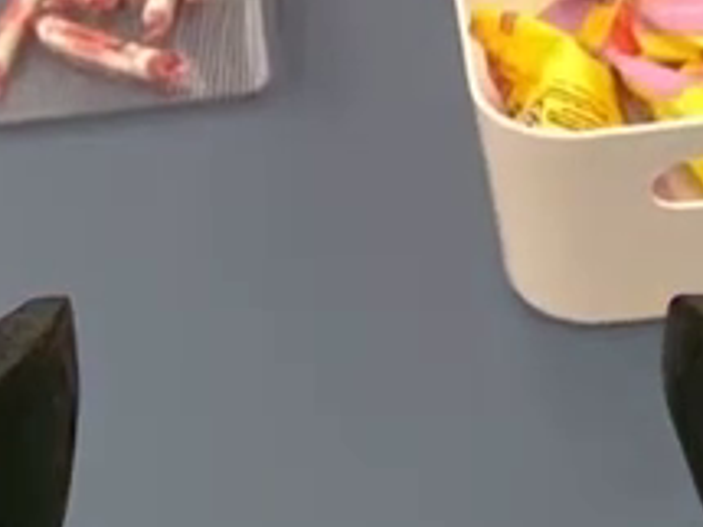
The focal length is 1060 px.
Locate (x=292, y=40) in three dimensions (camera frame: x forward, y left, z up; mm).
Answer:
(423, 24, 90)

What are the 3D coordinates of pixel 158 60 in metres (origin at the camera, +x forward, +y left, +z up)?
(0.386, 0.072, 0.075)

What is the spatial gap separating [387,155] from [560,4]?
8.5 centimetres

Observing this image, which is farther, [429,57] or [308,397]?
[429,57]

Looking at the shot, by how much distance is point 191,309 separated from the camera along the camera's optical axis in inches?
13.25

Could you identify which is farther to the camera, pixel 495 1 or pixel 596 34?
pixel 495 1

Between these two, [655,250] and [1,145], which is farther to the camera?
[1,145]

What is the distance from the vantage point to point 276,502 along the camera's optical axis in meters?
0.29

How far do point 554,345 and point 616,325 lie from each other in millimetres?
19

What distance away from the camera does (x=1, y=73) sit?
0.38 m

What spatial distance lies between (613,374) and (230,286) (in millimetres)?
120

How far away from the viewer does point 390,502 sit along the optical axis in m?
0.28

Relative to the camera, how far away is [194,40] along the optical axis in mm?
378

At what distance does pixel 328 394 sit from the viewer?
309mm

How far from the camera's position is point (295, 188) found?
367 millimetres

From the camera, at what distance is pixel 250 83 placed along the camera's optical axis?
1.300 feet

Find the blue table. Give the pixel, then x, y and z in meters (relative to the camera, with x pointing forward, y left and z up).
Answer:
[299,394], at (0.310, 0.016, -0.037)

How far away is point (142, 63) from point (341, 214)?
100 mm
